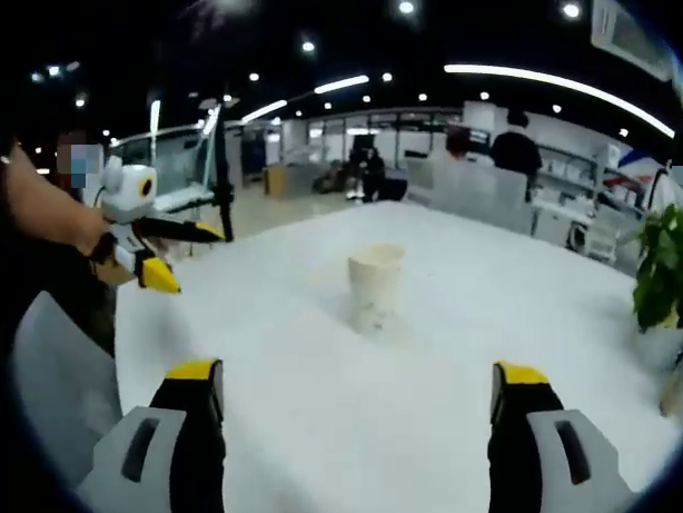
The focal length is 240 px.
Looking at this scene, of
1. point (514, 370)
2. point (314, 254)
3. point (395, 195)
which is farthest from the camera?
point (395, 195)

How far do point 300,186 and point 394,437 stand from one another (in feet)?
18.24

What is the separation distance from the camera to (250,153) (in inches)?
207.21

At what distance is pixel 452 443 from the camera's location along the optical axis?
0.505 feet

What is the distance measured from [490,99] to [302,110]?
4369 millimetres

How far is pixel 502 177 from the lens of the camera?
81.2cm

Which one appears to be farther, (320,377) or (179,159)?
(179,159)

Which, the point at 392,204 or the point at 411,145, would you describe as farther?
the point at 411,145

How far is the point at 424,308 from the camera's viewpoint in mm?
363

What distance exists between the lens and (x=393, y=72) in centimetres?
337.2

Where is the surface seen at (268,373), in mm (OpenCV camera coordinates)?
(-88, 138, 247)

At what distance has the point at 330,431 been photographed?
0.18 metres

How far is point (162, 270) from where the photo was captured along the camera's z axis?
18.2 centimetres

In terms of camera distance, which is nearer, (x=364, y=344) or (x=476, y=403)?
(x=476, y=403)

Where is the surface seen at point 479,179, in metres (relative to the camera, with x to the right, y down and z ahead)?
(0.617, -0.350, 0.888)

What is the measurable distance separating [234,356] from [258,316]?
0.292 ft

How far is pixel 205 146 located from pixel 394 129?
5.46 m

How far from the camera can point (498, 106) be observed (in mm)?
3262

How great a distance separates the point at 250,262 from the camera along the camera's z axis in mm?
526

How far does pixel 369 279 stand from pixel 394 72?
4.76 meters

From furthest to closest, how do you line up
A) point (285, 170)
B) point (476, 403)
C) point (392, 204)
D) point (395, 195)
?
point (285, 170) → point (395, 195) → point (392, 204) → point (476, 403)

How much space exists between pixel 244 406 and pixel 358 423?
122 mm

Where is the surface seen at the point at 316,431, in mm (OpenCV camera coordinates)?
(-27, 168, 181)
